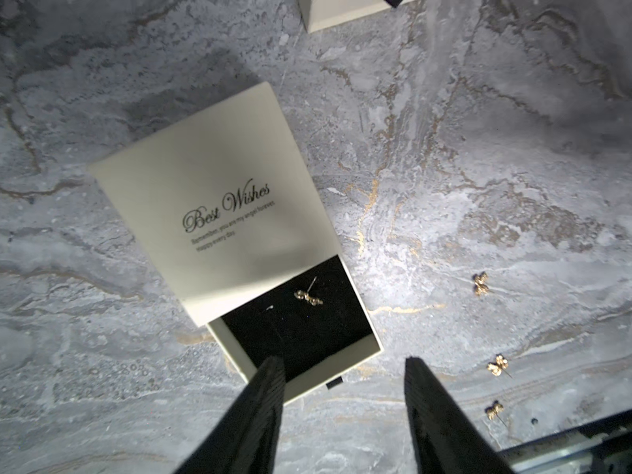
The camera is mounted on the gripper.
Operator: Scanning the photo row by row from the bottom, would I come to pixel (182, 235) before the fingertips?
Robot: no
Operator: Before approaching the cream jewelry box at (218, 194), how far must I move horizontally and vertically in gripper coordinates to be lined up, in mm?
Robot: left 56 mm; up 47 mm
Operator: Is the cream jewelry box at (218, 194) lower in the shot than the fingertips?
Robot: no
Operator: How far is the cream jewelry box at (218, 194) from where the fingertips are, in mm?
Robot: 86 mm
